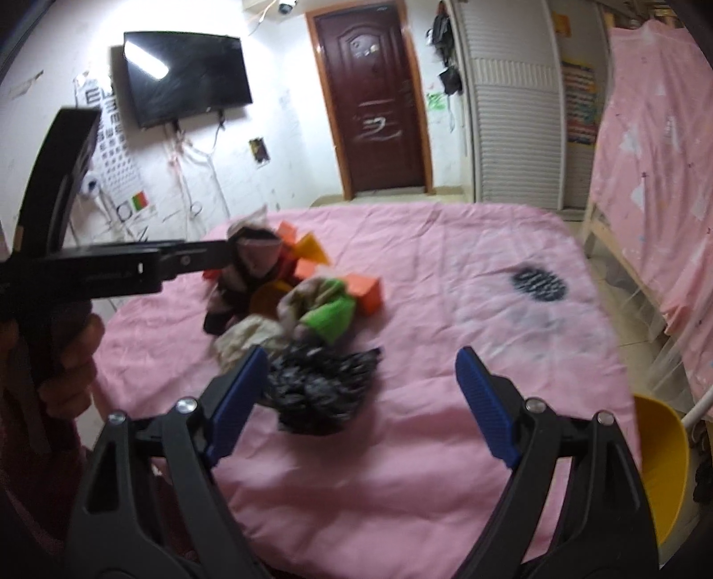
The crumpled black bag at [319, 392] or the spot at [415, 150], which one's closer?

the crumpled black bag at [319, 392]

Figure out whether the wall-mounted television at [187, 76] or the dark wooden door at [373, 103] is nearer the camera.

the wall-mounted television

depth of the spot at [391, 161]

about 247.5 centimetres

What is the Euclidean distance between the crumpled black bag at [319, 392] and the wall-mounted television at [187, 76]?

about 160.8 centimetres

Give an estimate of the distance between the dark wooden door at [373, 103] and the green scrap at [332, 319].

about 261.8 centimetres

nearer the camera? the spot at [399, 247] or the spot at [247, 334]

the spot at [247, 334]

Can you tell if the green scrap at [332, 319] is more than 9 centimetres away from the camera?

yes

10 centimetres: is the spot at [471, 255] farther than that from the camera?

yes

